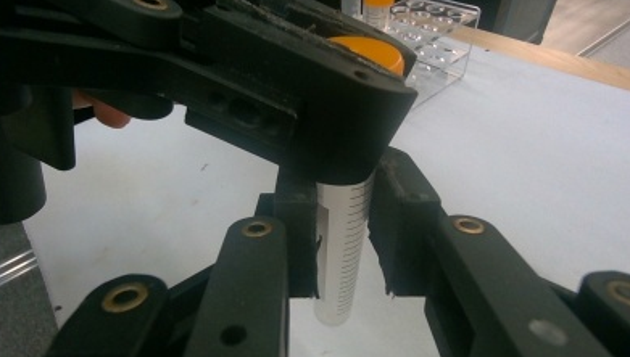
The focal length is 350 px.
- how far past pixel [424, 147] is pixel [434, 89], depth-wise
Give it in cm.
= 5.9
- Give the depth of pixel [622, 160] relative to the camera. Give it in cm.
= 27.3
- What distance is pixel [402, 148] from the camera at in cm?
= 29.9
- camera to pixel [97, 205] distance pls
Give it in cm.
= 27.2
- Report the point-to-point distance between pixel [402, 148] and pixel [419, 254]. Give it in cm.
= 23.1
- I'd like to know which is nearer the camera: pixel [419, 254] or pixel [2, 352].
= pixel [419, 254]
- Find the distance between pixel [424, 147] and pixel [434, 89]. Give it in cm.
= 9.2
